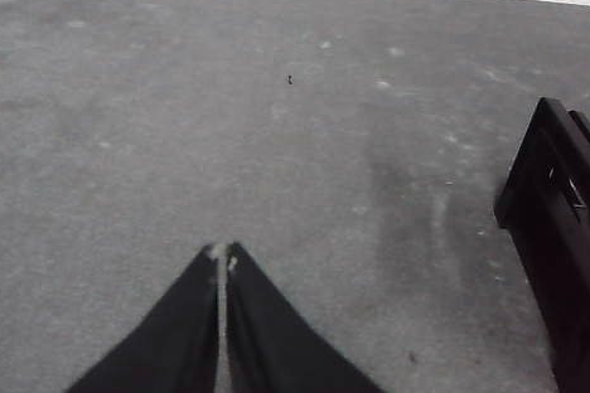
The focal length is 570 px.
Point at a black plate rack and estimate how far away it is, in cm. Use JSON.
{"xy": [566, 239], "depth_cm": 26.0}
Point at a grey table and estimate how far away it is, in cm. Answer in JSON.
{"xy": [126, 112], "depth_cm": 41.8}
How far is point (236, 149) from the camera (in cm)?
38.4
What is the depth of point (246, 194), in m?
0.343
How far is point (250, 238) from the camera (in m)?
0.310
